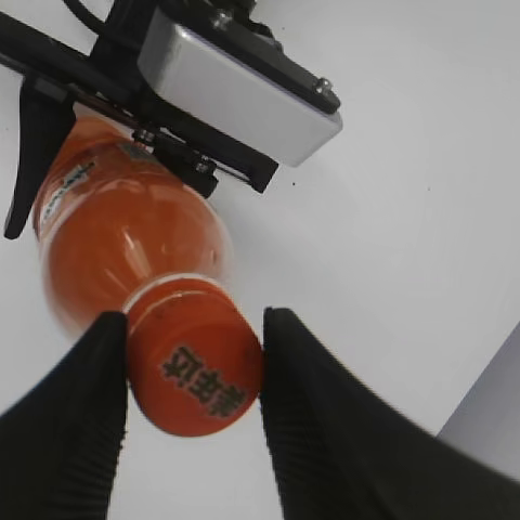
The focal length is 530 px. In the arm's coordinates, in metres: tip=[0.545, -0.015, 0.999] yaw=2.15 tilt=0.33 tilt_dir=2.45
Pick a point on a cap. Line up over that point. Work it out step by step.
Cap: pixel (197, 367)
Spot straight below the gripper: (196, 351)
Gap right in the picture ≈ -0.003 m
Gap up in the picture ≈ 0.003 m
Picture right, in the arm's axes = (cos(yaw), sin(yaw)) = (cos(2.15), sin(2.15)) = (-0.547, 0.837)
Picture up, in the arm's axes = (-sin(yaw), cos(yaw)) = (-0.837, -0.547)
Move = gap right × picture right + gap up × picture up = -0.003 × (-0.547, 0.837) + 0.003 × (-0.837, -0.547) = (-0.001, -0.004) m
Target = tip + move = (0.545, -0.015) + (-0.001, -0.004) = (0.544, -0.019) m
Distance to move = √((-0.001)² + (-0.004)²) = 0.004 m
Lined up already (within 0.02 m)? 0.004 < 0.02, so yes
